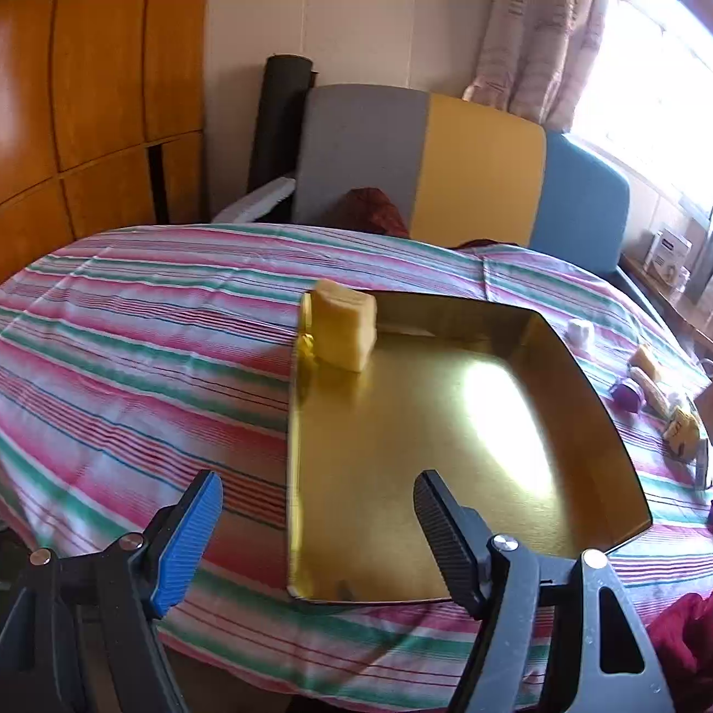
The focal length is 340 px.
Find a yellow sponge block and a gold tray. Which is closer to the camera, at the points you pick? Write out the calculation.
Yellow sponge block: at (344, 315), depth ≈ 27.8 cm
Gold tray: at (469, 389), depth ≈ 30.7 cm
Compare the depths: 27.8 < 30.7
Closer to the camera: yellow sponge block
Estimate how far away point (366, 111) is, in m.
0.765
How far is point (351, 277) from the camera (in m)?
0.445
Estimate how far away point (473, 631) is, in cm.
15.6
